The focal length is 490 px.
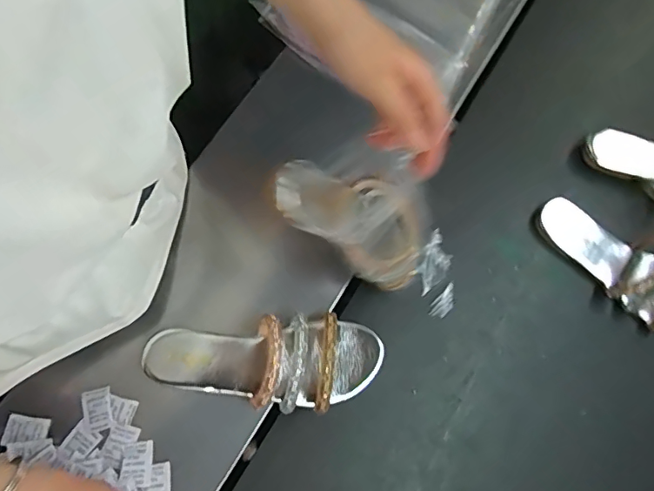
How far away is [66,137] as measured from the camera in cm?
27.2

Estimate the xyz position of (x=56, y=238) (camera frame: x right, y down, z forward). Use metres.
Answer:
(-0.168, -0.004, 0.305)

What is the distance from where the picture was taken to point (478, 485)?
533mm

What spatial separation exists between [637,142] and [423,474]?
51.0 cm

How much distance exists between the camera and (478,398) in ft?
1.87

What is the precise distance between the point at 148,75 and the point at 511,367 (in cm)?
50.2

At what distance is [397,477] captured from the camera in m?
0.53

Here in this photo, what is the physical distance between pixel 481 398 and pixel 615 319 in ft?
0.67

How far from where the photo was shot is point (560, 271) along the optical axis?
61.7cm

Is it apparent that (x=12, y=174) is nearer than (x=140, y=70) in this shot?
Yes

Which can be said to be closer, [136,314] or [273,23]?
[136,314]

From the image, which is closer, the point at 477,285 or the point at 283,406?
the point at 283,406

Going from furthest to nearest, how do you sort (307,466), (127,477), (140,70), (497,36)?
(497,36)
(307,466)
(127,477)
(140,70)

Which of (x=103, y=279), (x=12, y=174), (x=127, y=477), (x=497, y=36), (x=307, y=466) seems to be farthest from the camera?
(x=497, y=36)

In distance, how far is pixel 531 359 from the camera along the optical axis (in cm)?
58.6

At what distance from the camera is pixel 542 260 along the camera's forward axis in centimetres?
61.6

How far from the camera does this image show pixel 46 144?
10.34 inches

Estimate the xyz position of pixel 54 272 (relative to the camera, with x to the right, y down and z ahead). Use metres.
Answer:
(-0.174, 0.017, 0.315)

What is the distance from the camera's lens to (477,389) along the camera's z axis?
0.57 m

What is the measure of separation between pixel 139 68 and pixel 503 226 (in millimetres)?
485

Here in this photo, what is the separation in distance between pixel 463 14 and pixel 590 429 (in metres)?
0.55

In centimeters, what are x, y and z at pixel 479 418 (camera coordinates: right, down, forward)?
(17.7, 19.9, 56.1)

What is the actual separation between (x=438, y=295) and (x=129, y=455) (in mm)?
381
